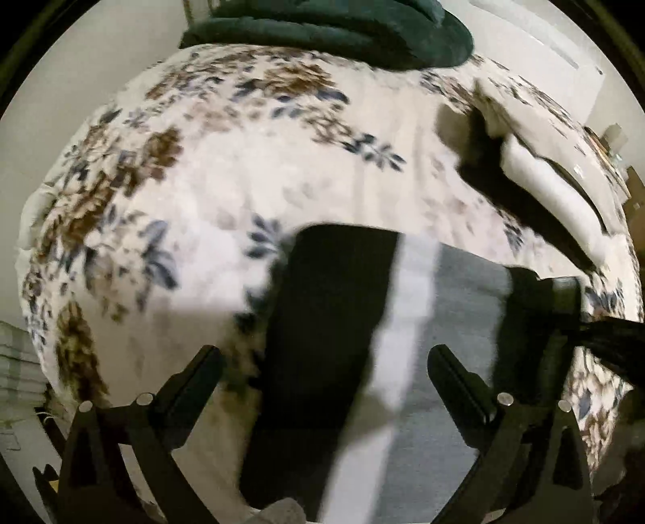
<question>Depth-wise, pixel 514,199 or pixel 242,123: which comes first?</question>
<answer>pixel 514,199</answer>
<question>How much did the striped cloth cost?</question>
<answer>I can't tell what the striped cloth cost from a photo.</answer>
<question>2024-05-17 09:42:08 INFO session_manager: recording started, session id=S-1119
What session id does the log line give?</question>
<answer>The session id in the log line is S-1119.</answer>
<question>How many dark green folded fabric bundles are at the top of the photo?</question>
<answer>There is one dark green folded bundle at the top.</answer>
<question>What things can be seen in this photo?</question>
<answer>There is a bed with a floral cover, a striped black, white and grey cloth, a folded dark green fabric, some folded dark and white fabric at the right, and black gripper parts.</answer>
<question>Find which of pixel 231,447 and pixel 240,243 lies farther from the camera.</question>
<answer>pixel 240,243</answer>
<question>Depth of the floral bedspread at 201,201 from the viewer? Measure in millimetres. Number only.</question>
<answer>251</answer>
